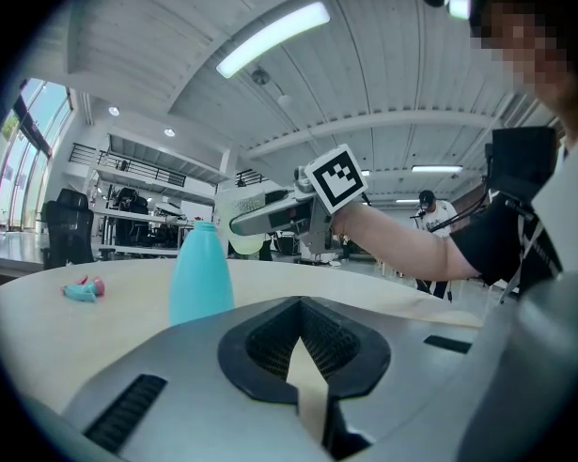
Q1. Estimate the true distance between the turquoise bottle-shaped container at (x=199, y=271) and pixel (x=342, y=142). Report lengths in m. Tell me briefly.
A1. The 3D distance between the turquoise bottle-shaped container at (x=199, y=271) and pixel (x=342, y=142) comes to 3.040 m.

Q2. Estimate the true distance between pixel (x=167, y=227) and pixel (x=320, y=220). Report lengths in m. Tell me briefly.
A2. The 3D distance between pixel (x=167, y=227) and pixel (x=320, y=220) comes to 4.723 m.

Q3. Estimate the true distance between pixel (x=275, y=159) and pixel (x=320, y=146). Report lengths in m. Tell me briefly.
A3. The 3D distance between pixel (x=275, y=159) and pixel (x=320, y=146) comes to 1.149 m.

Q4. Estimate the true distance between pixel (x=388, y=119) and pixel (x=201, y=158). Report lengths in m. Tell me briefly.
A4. The 3D distance between pixel (x=388, y=119) and pixel (x=201, y=158) comes to 5.886 m.

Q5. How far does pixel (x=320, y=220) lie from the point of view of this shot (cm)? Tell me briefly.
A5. The camera is separated from pixel (x=320, y=220) by 18.2 cm.

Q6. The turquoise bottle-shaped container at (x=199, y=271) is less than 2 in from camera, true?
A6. No

